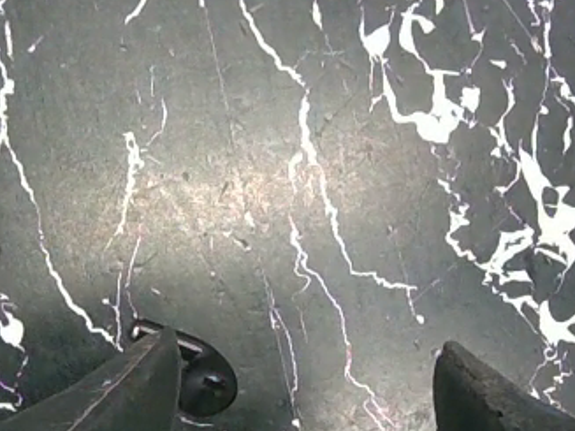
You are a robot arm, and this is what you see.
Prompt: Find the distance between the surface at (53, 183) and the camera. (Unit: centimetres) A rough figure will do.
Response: About 18 cm

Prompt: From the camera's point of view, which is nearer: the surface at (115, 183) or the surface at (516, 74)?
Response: The surface at (115, 183)

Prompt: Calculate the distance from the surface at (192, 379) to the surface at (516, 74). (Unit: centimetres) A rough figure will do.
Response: About 14 cm

